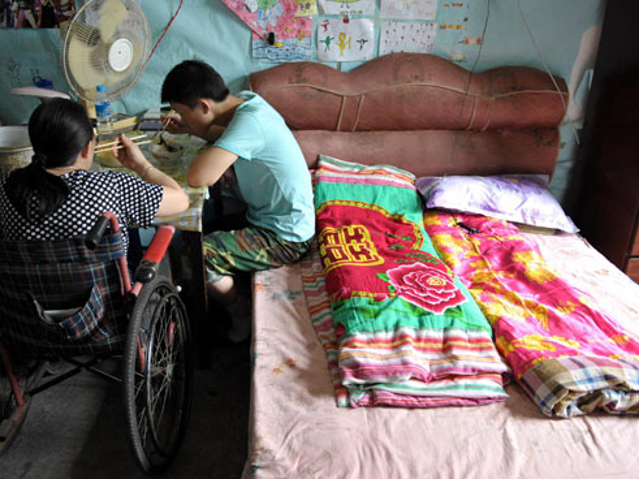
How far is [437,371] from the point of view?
4.91 ft

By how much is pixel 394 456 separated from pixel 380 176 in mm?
1503

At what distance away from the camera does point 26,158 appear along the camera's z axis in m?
1.69

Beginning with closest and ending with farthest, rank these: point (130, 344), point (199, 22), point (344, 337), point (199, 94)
1. point (130, 344)
2. point (344, 337)
3. point (199, 94)
4. point (199, 22)

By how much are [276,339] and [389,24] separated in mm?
1708

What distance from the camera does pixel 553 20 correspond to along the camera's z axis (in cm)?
266

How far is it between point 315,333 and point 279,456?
19.7 inches

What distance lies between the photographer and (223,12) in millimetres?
2445

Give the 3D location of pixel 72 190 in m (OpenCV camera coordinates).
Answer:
(-0.65, -0.13, 1.33)

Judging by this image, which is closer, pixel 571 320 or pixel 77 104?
pixel 77 104

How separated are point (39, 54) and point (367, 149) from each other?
1.65m

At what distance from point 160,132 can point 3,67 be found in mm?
906

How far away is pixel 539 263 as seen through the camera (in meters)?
2.09

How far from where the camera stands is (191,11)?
2.43 meters

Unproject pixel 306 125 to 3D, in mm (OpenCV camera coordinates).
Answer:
(-67, -572, 2595)

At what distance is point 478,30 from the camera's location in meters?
2.63

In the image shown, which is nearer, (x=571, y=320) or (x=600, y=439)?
(x=600, y=439)

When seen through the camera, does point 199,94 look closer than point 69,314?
No

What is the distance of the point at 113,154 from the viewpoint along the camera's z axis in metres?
1.76

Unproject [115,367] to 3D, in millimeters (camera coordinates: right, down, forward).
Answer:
(-829, 520, 2059)

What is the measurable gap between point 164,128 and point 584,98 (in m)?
2.18

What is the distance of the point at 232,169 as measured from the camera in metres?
2.49

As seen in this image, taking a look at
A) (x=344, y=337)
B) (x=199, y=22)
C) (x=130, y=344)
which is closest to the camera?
(x=130, y=344)
